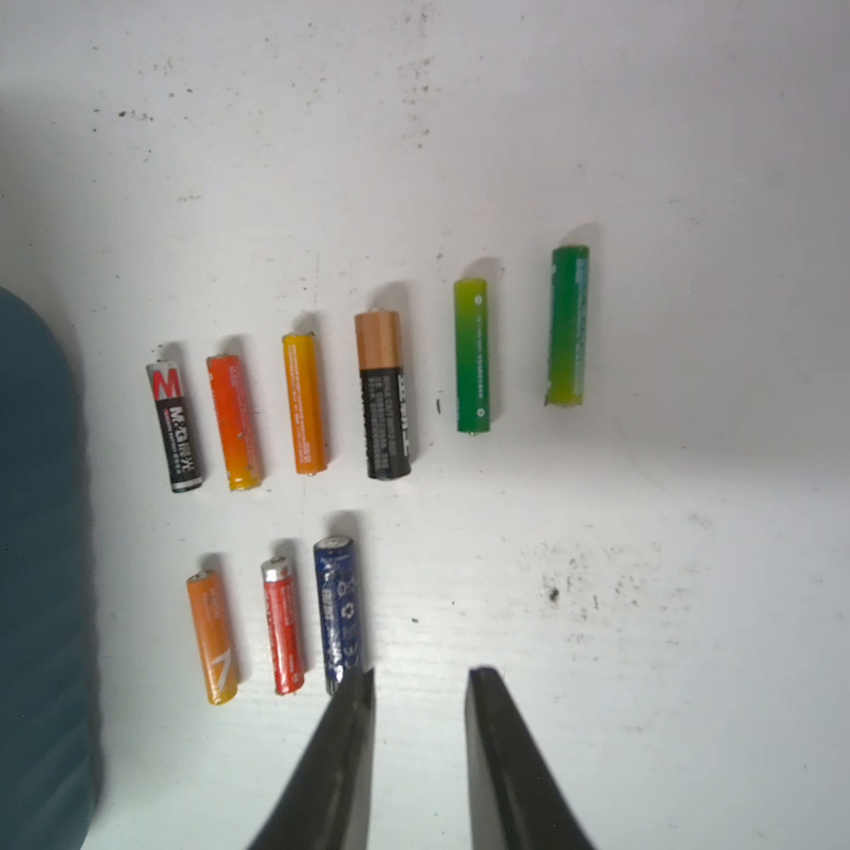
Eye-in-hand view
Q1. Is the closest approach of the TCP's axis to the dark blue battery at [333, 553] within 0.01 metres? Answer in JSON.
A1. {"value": false}

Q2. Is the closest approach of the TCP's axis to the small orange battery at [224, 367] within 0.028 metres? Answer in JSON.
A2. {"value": false}

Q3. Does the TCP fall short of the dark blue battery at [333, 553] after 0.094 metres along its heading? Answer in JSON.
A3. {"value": false}

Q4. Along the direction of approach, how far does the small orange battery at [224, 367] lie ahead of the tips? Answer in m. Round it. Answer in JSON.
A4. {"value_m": 0.08}

